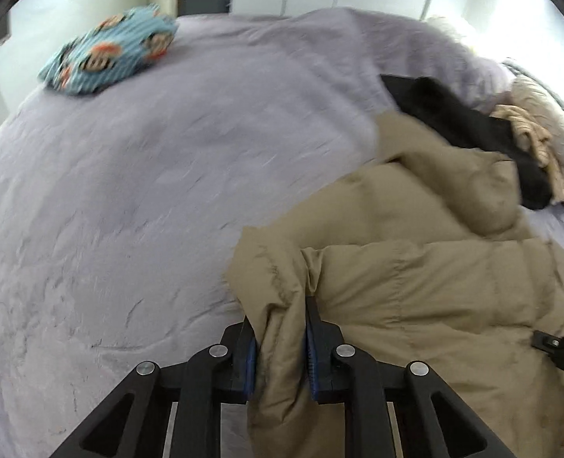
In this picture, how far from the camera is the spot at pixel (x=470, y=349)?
Approximately 10 cm
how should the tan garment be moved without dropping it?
pinch a thick fold and lift slowly
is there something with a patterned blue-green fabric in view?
yes, near the top left
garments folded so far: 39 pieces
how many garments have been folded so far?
39 pieces
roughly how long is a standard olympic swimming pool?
an olympic swimming pool is 50 metres long.
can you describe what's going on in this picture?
dark gripper fingers are closed around a fold of a tan garment on a greyish-purple sheet. a blue-green patterned item sits toward the back left, and some black fabric and other soft things are bunched up on the right.
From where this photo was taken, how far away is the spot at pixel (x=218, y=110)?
Approximately 25 cm
